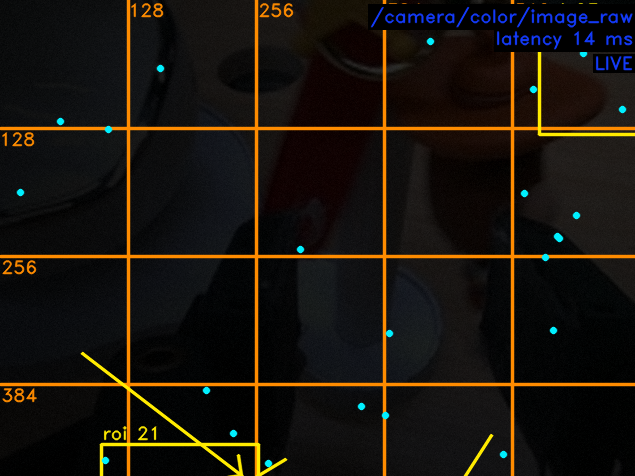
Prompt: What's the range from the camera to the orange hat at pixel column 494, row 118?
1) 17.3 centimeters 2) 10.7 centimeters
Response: 2) 10.7 centimeters

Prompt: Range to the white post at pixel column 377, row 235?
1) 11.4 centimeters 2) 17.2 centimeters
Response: 2) 17.2 centimeters

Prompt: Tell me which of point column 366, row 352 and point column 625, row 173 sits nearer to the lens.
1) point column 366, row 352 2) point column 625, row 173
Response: 1) point column 366, row 352

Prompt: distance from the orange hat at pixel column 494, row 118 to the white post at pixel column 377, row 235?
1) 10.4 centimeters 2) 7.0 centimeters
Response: 2) 7.0 centimeters

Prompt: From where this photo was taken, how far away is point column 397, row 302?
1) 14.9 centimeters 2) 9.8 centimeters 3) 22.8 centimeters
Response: 3) 22.8 centimeters

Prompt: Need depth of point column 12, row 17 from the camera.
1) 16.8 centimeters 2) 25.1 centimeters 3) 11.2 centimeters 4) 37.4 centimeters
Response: 2) 25.1 centimeters

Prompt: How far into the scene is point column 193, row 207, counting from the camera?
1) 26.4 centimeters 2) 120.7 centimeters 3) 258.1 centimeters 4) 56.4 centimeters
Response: 1) 26.4 centimeters

